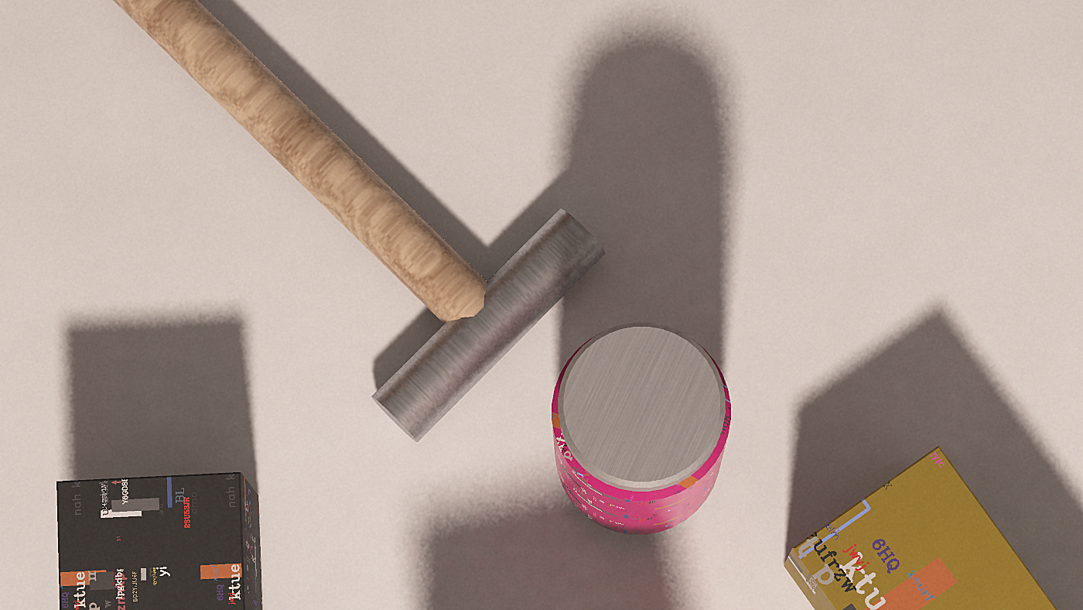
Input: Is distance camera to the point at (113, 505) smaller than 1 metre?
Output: nope
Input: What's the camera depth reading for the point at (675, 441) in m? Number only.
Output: 1.34
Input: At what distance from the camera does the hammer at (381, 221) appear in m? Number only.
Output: 1.47
